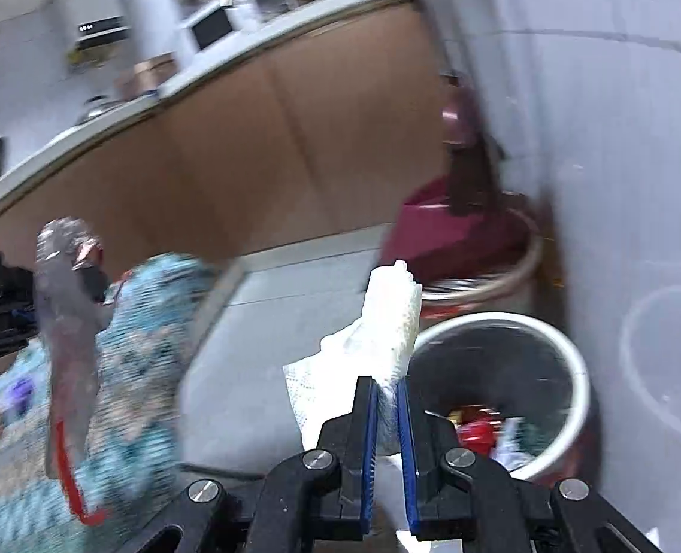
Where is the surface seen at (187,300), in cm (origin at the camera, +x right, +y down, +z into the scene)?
(-19.4, 2.8, 43.7)

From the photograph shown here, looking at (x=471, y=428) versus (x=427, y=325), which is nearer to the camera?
(x=471, y=428)

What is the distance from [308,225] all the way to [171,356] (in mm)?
960

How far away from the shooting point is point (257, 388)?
913mm

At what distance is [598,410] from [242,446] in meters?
0.732

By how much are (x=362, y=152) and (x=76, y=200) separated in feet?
2.710

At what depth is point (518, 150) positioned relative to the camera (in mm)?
729

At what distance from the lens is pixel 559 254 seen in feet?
1.827

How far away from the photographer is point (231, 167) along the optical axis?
1.166m

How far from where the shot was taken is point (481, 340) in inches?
18.55

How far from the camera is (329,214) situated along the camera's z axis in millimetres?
1194

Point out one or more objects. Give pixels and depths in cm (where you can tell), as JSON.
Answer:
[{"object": "purple scrap", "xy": [23, 389]}, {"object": "plastic wrapper", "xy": [65, 333]}, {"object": "white crumpled paper towel", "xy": [386, 321], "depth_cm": 13.8}]

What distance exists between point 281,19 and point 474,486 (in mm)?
1080

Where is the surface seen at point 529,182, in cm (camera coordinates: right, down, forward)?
(41.6, -21.7, 72.8)

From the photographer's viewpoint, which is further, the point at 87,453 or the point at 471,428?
the point at 471,428

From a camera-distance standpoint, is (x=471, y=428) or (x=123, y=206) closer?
(x=471, y=428)

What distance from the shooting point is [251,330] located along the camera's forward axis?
3.707ft

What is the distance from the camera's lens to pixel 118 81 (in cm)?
143.4
